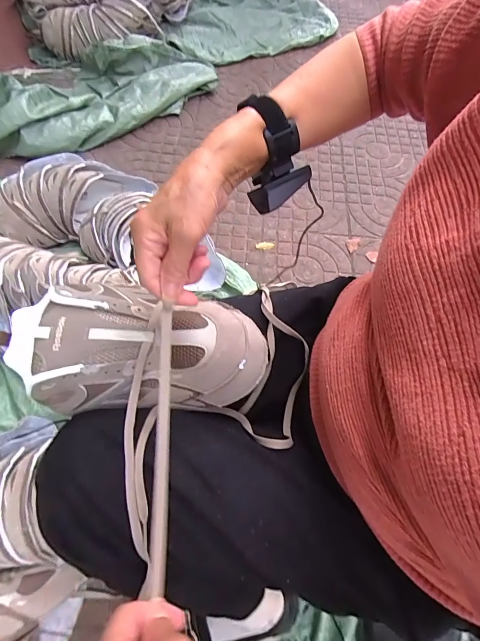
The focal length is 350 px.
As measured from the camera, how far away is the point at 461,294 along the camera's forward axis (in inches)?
7.62

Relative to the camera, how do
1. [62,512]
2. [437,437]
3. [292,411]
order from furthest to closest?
[292,411] → [62,512] → [437,437]

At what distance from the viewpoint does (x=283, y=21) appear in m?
1.318

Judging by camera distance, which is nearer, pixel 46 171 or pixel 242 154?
pixel 242 154

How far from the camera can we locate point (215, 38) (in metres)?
1.236

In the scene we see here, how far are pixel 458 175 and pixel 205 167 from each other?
0.597ft

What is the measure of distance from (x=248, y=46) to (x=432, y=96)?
1354 mm

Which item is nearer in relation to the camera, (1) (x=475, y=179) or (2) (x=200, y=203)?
(1) (x=475, y=179)

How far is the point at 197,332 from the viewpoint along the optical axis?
36.5cm

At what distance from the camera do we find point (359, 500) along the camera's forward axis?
1.010ft

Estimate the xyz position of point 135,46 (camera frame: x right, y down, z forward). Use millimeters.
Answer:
(-331, -874, 1026)

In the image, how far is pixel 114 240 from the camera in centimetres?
76.4

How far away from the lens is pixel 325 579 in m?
0.343

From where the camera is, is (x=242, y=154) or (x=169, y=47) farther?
(x=169, y=47)

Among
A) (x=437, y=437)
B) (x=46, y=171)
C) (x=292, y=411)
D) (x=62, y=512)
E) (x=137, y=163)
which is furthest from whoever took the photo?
(x=137, y=163)

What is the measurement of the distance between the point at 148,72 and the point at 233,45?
0.412m

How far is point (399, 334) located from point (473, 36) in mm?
206

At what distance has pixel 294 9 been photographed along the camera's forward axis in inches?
52.80

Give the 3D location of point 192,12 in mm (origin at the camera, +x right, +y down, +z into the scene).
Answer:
(-186, -1201, 1232)

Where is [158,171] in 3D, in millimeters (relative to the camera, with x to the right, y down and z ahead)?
(-238, -444, 990)

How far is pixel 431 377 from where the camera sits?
20.6 centimetres

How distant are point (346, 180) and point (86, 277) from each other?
2.641 ft
